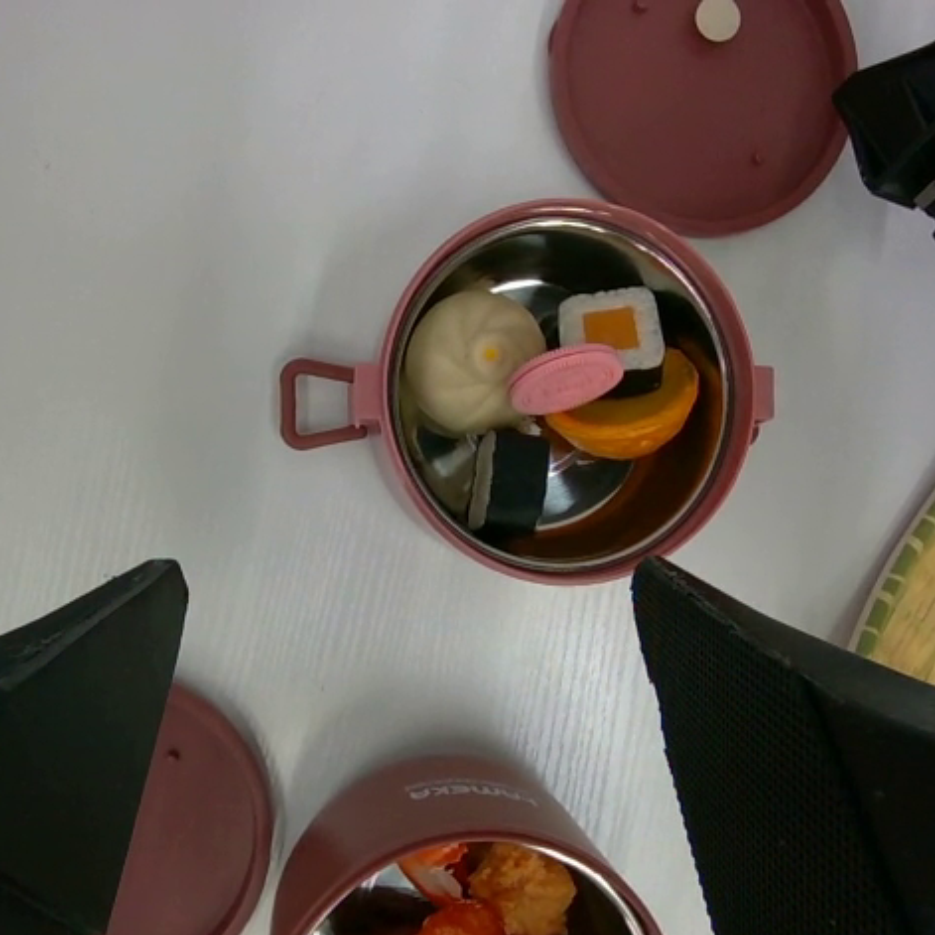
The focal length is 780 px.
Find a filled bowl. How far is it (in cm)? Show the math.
Position in the image: (622, 513)
Opposite edges: (407, 292), (727, 491)
Size in pixels = sqrt((727 - 407)^2 + (491 - 292)^2) = 377 px
Actual size: about 14.3 cm
Depth = focal length * actual size / size in pixels = 780 * 14.3 / 377 = 29.6 cm
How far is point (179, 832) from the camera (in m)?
0.332
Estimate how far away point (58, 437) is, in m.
0.330
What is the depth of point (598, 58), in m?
0.352
